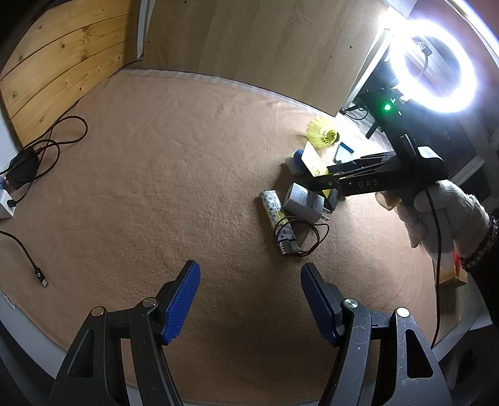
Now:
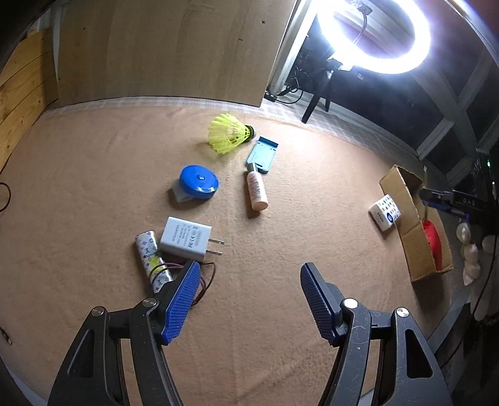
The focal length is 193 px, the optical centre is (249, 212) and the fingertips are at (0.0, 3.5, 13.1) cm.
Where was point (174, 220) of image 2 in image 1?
[298, 186]
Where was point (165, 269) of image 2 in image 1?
[289, 222]
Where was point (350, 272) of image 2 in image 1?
[398, 259]
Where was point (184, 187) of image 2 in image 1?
[297, 164]
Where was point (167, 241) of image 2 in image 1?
[294, 199]
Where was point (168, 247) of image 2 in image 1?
[295, 205]
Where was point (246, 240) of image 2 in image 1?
[339, 215]
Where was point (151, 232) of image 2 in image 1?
[275, 191]
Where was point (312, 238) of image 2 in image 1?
[377, 226]
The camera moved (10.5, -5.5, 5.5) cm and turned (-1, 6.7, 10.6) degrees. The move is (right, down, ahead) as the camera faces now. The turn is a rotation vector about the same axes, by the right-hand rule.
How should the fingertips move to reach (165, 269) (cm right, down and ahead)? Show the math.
In image 1: (289, 222)
Lens distortion: too large to triangulate
Estimated depth ≈ 17.2 cm
Right of the camera ≈ -8.4 cm
Down from the camera ≈ 5.7 cm
From the fingertips = (right, down, depth) − fingertips = (-8.4, 5.7, 17.2) − (0.0, 3.5, 13.1) = (-8.4, 2.2, 4.1) cm
Between the fingers? no
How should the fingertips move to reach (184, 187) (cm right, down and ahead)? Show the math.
In image 1: (297, 164)
Lens distortion: too large to triangulate
Estimated depth ≈ 21.9 cm
Right of the camera ≈ -7.8 cm
Down from the camera ≈ -3.0 cm
From the fingertips = (right, down, depth) − fingertips = (-7.8, -3.0, 21.9) − (0.0, 3.5, 13.1) = (-7.8, -6.5, 8.8) cm
Between the fingers? no
